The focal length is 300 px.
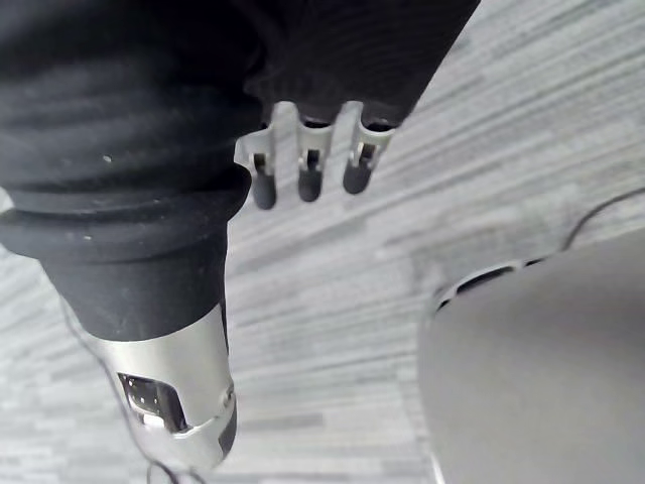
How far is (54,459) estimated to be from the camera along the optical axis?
126.6 centimetres

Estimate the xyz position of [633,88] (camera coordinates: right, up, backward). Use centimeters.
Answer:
(46.5, 24.0, -43.2)

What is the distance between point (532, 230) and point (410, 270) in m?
0.202

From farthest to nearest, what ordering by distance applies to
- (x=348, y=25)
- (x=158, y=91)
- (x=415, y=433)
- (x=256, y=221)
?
(x=256, y=221), (x=415, y=433), (x=348, y=25), (x=158, y=91)

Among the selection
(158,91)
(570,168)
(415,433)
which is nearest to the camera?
(158,91)

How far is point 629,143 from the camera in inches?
17.11

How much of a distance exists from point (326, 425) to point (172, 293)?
2.307 ft

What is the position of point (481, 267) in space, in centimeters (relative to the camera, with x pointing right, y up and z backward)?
(28.5, -2.6, -52.3)

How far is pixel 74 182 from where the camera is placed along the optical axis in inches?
1.78

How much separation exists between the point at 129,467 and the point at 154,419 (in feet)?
4.240

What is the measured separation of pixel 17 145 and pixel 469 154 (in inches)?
23.66

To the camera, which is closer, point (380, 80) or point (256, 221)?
point (380, 80)

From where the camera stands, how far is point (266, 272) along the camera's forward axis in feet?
2.406

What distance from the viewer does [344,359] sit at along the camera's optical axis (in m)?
0.639

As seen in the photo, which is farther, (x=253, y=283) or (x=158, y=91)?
(x=253, y=283)

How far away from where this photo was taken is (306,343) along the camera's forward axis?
681mm

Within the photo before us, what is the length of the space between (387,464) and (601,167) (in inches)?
24.77

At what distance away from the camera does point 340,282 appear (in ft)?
2.113

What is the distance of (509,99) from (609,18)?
0.171 m

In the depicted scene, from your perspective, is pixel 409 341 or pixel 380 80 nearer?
pixel 380 80

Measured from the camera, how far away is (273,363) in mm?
724

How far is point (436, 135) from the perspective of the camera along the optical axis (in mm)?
556

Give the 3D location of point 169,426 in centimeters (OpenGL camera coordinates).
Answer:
(-3.2, -3.8, -6.6)
